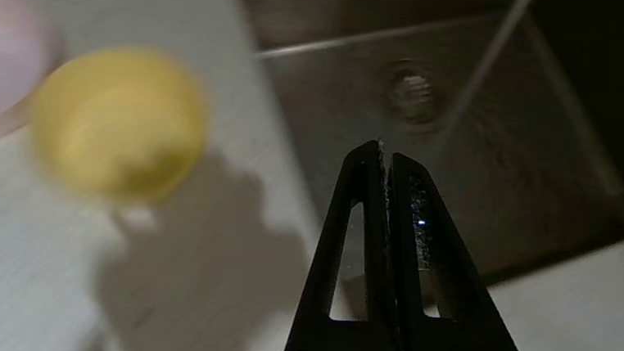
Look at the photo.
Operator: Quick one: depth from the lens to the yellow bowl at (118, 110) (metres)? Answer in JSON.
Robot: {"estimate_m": 0.430}
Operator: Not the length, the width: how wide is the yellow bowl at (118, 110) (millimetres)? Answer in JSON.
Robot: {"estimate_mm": 130}
